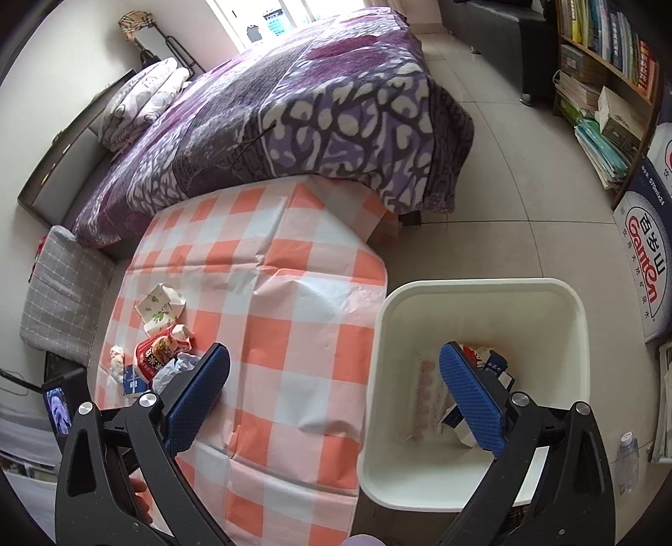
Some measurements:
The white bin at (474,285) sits 22.4 cm from the camera.
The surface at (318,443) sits 20.7 cm from the camera.
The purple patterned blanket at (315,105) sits 33.8 cm from the camera.
